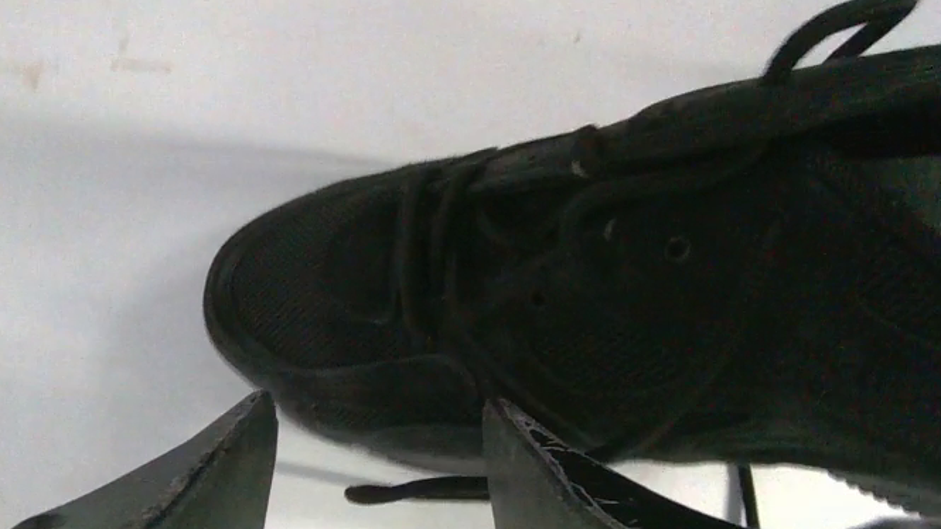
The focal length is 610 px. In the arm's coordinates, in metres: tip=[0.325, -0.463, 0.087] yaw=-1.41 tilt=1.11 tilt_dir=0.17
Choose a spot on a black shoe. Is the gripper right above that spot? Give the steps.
Black shoe: pixel (681, 273)
Spot straight below the gripper: (374, 412)
Error right in the picture ≈ 0.066 m
Error up in the picture ≈ 0.025 m
Picture right, in the arm's axes = (cos(yaw), sin(yaw)) = (cos(-1.41), sin(-1.41)) = (0.160, -0.987)
Picture up, in the arm's axes = (-sin(yaw), cos(yaw)) = (0.987, 0.160)
Move = error right · picture right + error up · picture up = 0.066 · (0.160, -0.987) + 0.025 · (0.987, 0.160) = (0.035, -0.061) m
Target = tip + move = (0.325, -0.463) + (0.035, -0.061) = (0.360, -0.524) m
Distance to move = √(0.035² + (-0.061)²) = 0.070 m
Lined up (within 0.02 m)? 0.070 ≥ 0.02, so no
